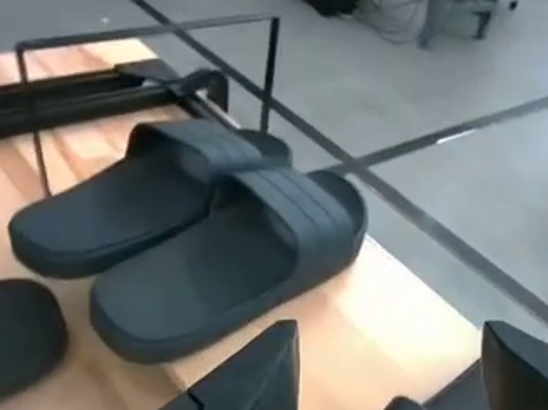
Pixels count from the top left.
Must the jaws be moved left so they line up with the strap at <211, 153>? yes
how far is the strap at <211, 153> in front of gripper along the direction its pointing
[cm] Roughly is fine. 33 cm
